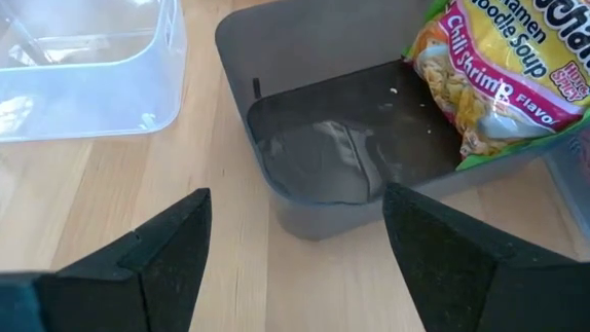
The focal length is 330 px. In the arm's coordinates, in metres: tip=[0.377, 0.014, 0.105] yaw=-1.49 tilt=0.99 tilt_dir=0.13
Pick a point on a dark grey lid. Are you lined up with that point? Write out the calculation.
Dark grey lid: at (344, 171)
Spot straight below the gripper: (289, 288)
Error right in the image ≈ 0.042 m
Error up in the image ≈ 0.077 m
Image right, in the arm's axes = (cos(yaw), sin(yaw)) = (cos(-1.49), sin(-1.49)) = (0.081, -0.997)
Image up, in the arm's axes = (-sin(yaw), cos(yaw)) = (0.997, 0.081)
Move = error right * image right + error up * image up = 0.042 * (0.081, -0.997) + 0.077 * (0.997, 0.081) = (0.080, -0.036) m
Target = tip + move = (0.377, 0.014) + (0.080, -0.036) = (0.457, -0.022) m
Length of the move = sqrt(0.080^2 + (-0.036)^2) = 0.088 m
Lined up (within 0.02 m)? 0.088 >= 0.02, so no
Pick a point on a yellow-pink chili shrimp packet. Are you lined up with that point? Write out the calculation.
Yellow-pink chili shrimp packet: at (503, 73)
Spot straight below the gripper: (289, 288)
Error right in the image ≈ 0.125 m
Error up in the image ≈ 0.097 m
Image right, in the arm's axes = (cos(yaw), sin(yaw)) = (cos(-1.49), sin(-1.49)) = (0.081, -0.997)
Image up, in the arm's axes = (-sin(yaw), cos(yaw)) = (0.997, 0.081)
Move = error right * image right + error up * image up = 0.125 * (0.081, -0.997) + 0.097 * (0.997, 0.081) = (0.107, -0.117) m
Target = tip + move = (0.377, 0.014) + (0.107, -0.117) = (0.484, -0.103) m
Length of the move = sqrt(0.107^2 + (-0.117)^2) = 0.159 m
Lined up (within 0.02 m)? 0.159 >= 0.02, so no
